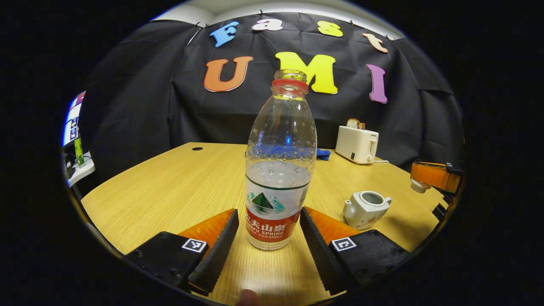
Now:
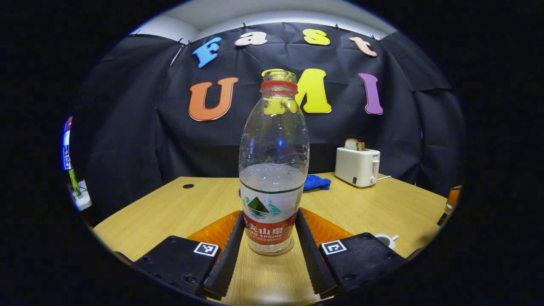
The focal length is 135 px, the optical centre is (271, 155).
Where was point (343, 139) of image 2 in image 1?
[345, 118]
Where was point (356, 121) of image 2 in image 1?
[360, 105]
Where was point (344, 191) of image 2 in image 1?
[342, 164]
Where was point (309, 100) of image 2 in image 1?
[317, 81]
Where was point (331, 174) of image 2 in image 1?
[332, 150]
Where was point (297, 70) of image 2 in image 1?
[309, 55]
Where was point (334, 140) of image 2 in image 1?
[338, 118]
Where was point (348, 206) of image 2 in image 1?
[343, 173]
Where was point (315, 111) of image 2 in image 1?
[322, 91]
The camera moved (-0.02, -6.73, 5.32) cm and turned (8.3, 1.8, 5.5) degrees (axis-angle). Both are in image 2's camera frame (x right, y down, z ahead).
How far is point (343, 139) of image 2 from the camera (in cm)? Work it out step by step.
Match in image 1: (345, 118)
Lens distortion: too large to triangulate
Depth by eye ≈ 60.9 cm
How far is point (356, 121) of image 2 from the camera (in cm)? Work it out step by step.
Match in image 1: (360, 105)
Lens distortion: too large to triangulate
Depth by eye ≈ 60.2 cm
